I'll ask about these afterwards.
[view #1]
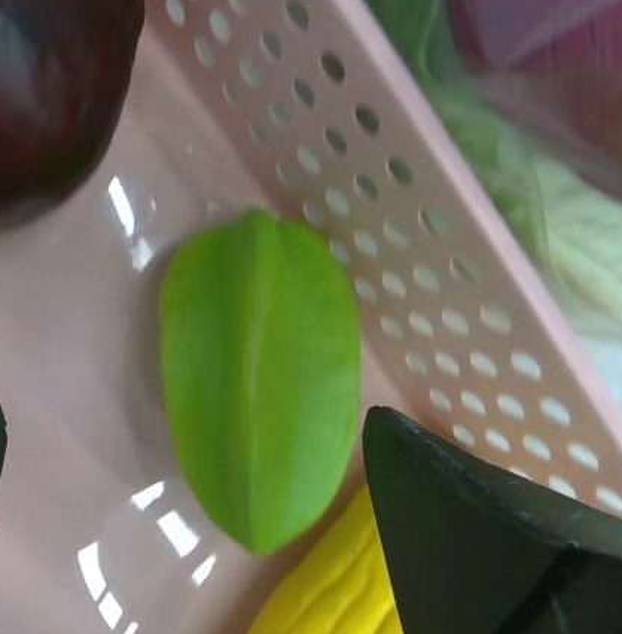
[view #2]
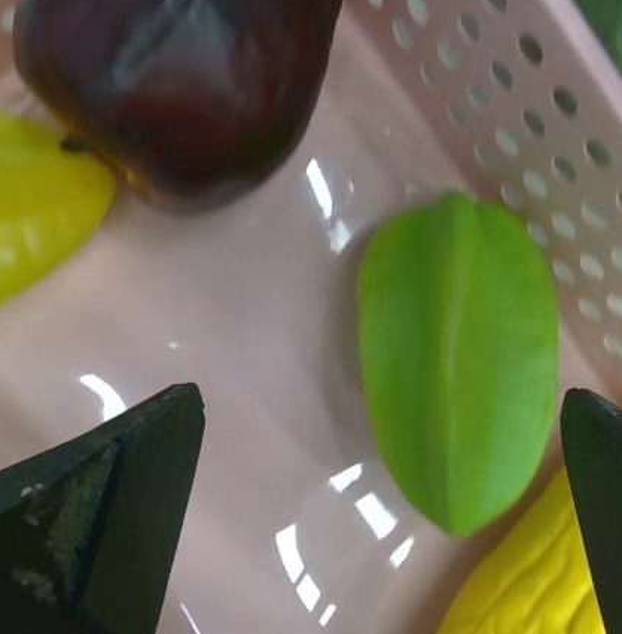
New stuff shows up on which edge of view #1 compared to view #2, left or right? Right.
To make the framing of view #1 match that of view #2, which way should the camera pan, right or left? Left.
